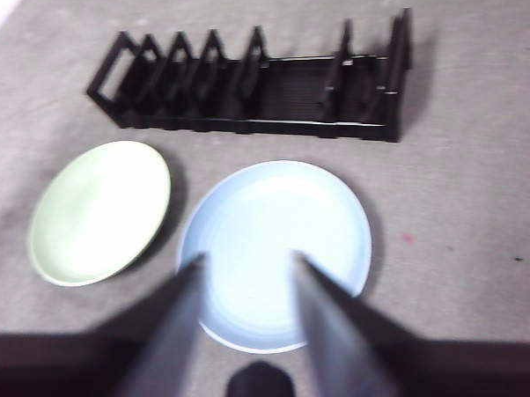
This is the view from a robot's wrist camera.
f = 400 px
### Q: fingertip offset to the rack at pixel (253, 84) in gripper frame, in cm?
left: 0.1, up: 0.7, forward: 42.1

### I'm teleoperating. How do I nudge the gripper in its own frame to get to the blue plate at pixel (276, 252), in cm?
right: 2.2, down: 14.5, forward: 24.7

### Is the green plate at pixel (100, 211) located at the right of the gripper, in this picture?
nope

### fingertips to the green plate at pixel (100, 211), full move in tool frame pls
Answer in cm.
left: 20.4, down: 15.2, forward: 36.3

